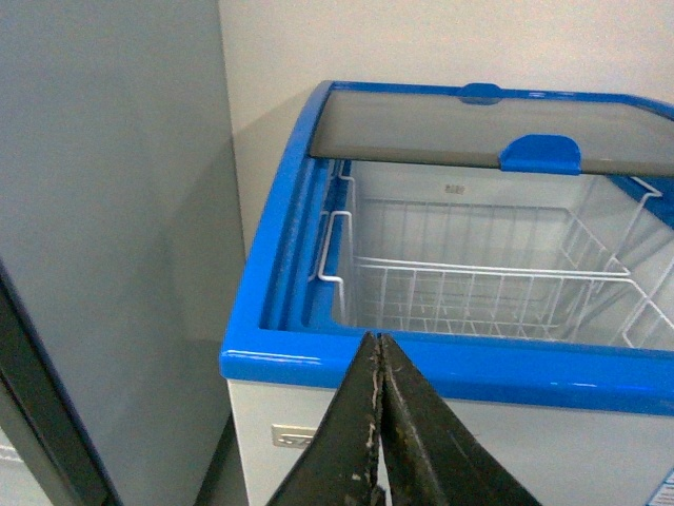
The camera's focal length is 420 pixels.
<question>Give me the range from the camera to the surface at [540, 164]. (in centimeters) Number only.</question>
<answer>39.1</answer>
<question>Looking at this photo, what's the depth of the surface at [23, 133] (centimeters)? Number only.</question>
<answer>34.2</answer>
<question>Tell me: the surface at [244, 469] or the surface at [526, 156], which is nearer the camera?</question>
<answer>surface at [244, 469]</answer>
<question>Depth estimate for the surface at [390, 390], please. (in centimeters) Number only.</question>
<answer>7.9</answer>
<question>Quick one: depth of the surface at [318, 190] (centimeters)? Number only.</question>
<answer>39.2</answer>
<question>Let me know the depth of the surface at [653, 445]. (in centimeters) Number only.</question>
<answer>25.6</answer>
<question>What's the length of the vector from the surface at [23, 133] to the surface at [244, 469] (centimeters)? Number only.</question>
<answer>32.2</answer>
